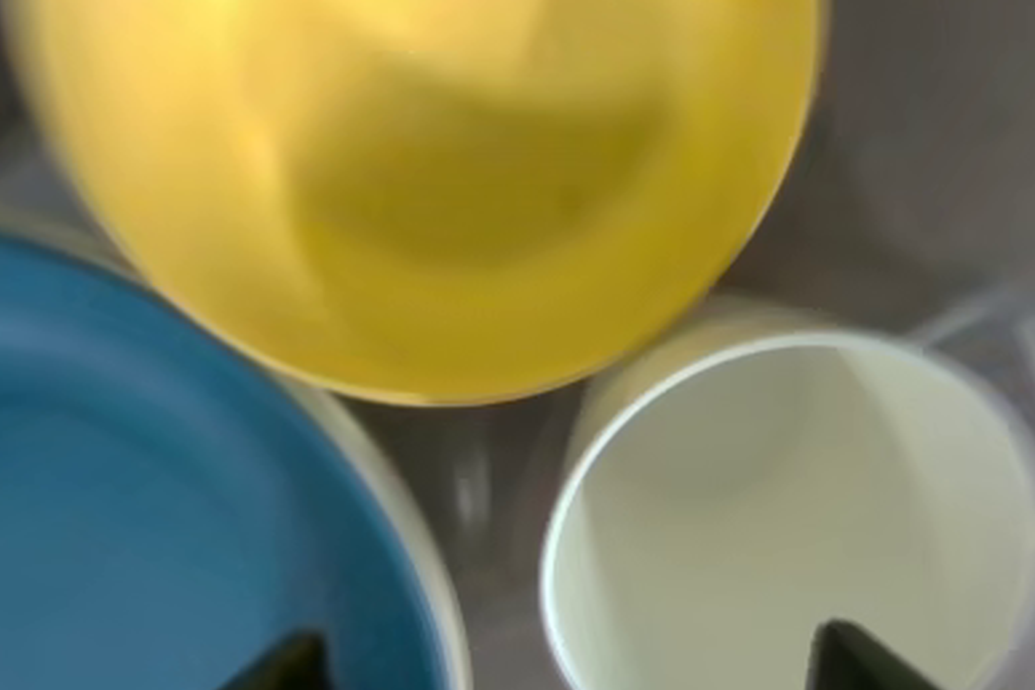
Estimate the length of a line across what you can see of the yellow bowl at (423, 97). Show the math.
Actual span ≈ 12.0 cm
Edge pixels: (54, 141), (795, 141)
Span in the image = 795 - 54 = 741 px
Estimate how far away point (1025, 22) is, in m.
0.196
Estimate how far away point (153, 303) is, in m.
0.147
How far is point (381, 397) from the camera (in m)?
0.149
